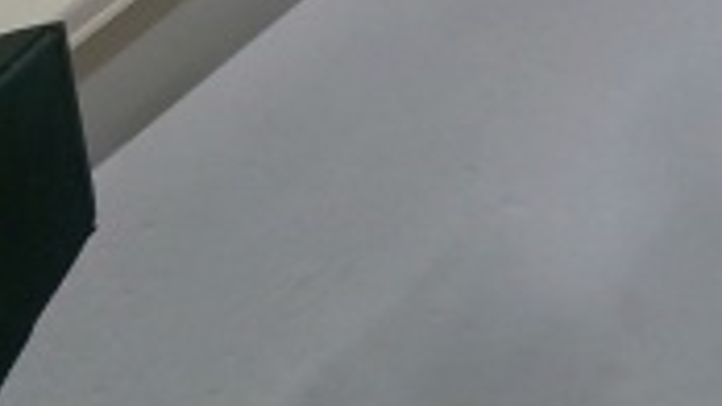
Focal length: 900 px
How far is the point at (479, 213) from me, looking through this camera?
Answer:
roughly 15.1 cm
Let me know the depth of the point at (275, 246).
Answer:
roughly 15.5 cm
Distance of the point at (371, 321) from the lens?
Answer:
roughly 14.6 cm
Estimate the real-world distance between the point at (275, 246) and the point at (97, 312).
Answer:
roughly 3.1 cm
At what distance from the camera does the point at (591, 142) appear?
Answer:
roughly 15.3 cm
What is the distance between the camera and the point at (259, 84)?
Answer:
roughly 17.1 cm
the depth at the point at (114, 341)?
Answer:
roughly 15.2 cm
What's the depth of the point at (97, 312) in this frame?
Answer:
roughly 15.5 cm
